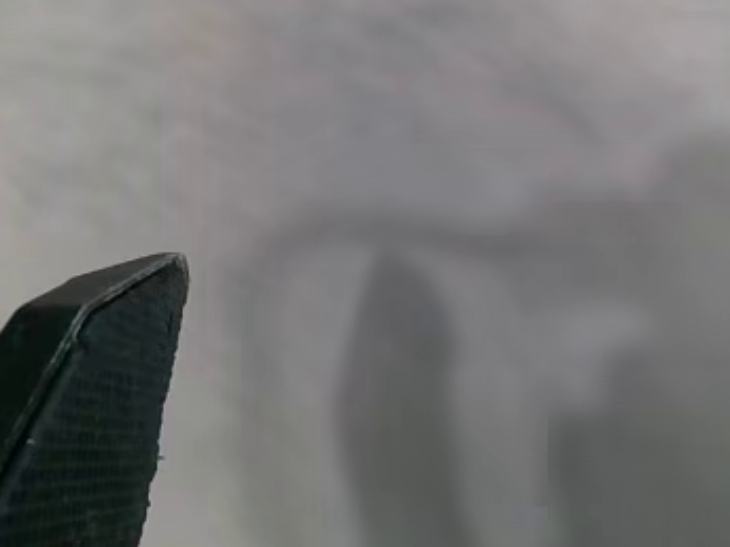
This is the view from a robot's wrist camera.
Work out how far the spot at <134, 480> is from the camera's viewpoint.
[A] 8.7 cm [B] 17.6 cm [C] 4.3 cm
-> [A] 8.7 cm
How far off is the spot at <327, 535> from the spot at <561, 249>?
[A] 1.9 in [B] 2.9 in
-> [B] 2.9 in
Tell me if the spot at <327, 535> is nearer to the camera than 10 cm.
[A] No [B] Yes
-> [A] No
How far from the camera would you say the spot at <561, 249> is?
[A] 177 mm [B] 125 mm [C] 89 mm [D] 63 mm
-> [A] 177 mm
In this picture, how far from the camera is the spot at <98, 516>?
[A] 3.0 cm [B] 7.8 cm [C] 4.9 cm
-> [B] 7.8 cm
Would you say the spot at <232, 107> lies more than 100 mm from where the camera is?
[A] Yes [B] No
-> [A] Yes
